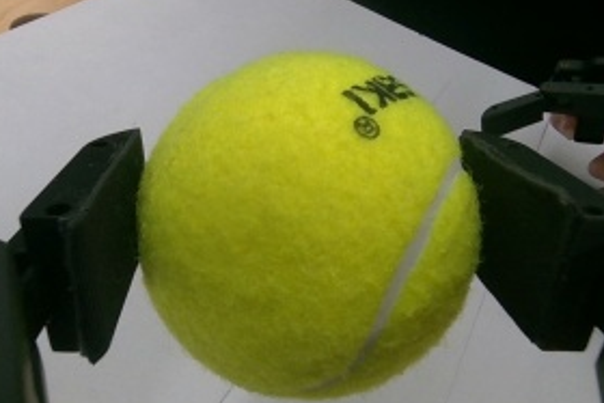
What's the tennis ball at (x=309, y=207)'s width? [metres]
Roughly 0.065 m.

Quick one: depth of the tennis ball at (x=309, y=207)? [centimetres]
Roughly 7.7 cm.

